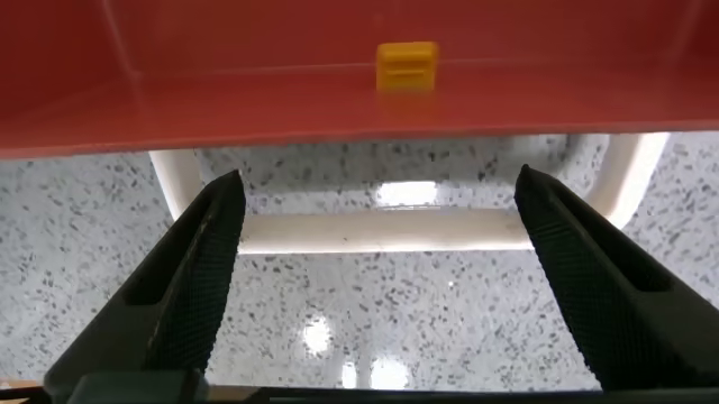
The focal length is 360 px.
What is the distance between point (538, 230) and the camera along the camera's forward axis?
0.102 m

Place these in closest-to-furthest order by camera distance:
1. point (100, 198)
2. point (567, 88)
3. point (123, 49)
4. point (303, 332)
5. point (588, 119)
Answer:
1. point (588, 119)
2. point (567, 88)
3. point (123, 49)
4. point (100, 198)
5. point (303, 332)

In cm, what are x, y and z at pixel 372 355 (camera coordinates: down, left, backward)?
(8.4, -1.1, -19.7)

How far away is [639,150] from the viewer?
0.347 feet

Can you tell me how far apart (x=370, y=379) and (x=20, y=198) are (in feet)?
0.630

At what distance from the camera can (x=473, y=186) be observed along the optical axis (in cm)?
14.7

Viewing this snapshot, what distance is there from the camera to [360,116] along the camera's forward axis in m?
0.082

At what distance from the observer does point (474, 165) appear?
143mm

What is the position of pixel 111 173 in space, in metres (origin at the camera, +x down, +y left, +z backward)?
(-0.011, 0.099, -0.148)

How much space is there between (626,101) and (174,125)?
0.104 meters

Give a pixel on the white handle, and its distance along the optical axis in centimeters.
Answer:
[382, 229], 13.4 centimeters

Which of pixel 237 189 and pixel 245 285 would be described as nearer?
pixel 237 189

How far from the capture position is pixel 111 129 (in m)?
0.081

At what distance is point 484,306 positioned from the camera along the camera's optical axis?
178 millimetres

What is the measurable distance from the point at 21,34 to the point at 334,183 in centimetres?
10.1

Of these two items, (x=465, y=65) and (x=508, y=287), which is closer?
(x=465, y=65)

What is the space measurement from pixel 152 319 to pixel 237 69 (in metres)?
0.091

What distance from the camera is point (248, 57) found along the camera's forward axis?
0.411ft
